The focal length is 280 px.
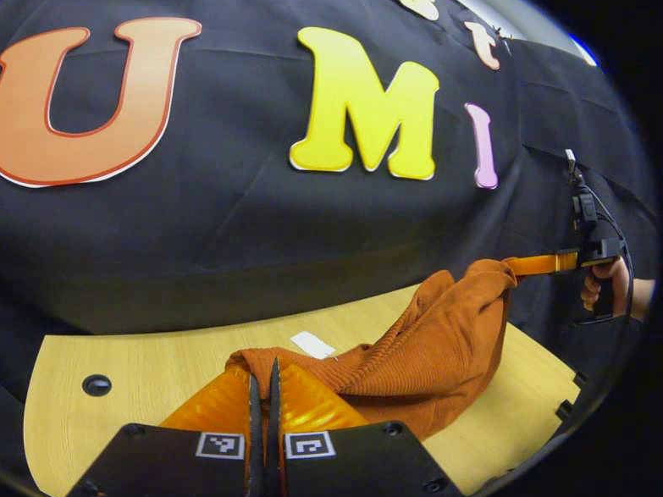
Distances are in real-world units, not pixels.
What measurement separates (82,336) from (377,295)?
713mm

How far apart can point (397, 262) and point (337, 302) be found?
186mm

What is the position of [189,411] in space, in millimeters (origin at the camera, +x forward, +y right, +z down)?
(73, -48, 70)

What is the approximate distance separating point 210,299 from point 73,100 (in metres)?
0.424

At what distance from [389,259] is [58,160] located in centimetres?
66.3

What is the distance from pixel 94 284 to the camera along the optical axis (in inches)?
11.33

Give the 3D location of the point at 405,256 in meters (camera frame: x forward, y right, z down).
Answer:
(0.667, 0.187, 0.021)

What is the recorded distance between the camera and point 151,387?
31.0cm

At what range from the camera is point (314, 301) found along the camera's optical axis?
58.1 cm

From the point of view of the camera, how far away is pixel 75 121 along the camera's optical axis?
181mm

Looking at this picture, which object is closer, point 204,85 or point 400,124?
point 204,85

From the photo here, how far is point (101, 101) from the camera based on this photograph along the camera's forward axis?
19.2 cm

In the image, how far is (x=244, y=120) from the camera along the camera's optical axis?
317mm

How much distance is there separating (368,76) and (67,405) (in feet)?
2.654

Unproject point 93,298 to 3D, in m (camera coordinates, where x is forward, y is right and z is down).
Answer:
(0.300, -0.370, 0.094)

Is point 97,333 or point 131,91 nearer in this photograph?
point 131,91

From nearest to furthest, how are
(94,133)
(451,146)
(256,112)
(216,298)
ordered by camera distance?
(94,133) < (256,112) < (216,298) < (451,146)

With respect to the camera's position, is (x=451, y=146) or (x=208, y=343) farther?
(x=451, y=146)

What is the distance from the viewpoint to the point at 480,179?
2.258 ft

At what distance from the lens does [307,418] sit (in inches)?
3.18

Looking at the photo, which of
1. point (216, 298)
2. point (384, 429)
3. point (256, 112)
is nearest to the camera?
point (384, 429)

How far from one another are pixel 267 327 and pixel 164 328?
0.212 meters

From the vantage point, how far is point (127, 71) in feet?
0.639
